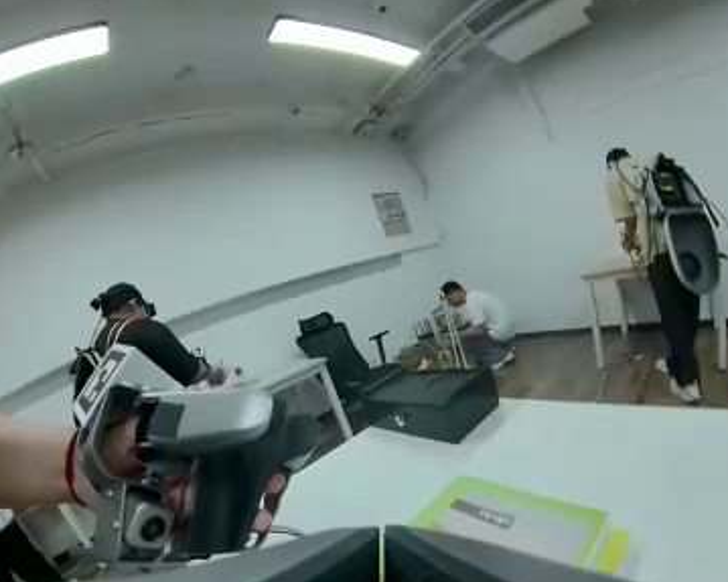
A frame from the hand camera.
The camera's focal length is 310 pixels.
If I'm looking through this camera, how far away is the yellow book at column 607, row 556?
0.4 ft

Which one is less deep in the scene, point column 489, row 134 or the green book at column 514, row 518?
the green book at column 514, row 518

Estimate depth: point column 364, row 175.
12.4 ft

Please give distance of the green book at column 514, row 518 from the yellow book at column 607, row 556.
0.3 ft

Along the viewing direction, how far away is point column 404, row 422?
1.7 ft

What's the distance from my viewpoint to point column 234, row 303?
9.1 ft

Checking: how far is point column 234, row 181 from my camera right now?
9.7 ft

